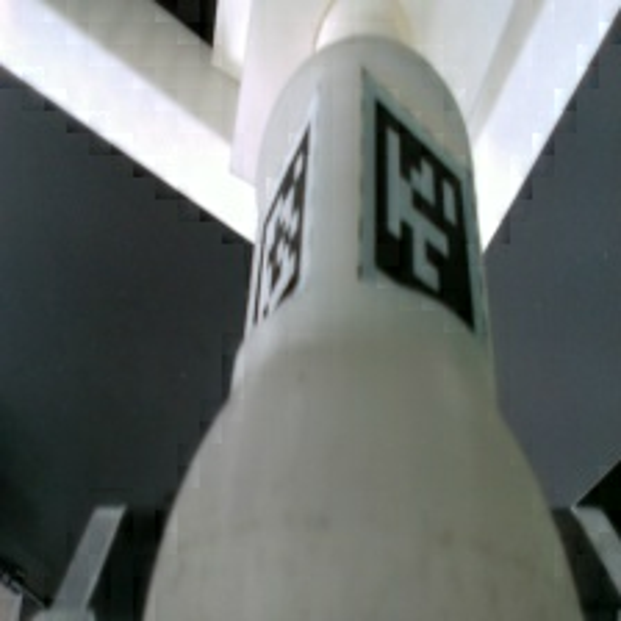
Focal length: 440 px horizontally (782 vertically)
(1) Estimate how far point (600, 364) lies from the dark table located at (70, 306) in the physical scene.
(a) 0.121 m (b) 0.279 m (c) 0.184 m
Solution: b
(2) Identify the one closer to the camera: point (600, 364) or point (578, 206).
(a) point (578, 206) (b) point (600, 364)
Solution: a
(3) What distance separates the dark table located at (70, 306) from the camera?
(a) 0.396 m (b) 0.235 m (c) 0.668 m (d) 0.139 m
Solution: b
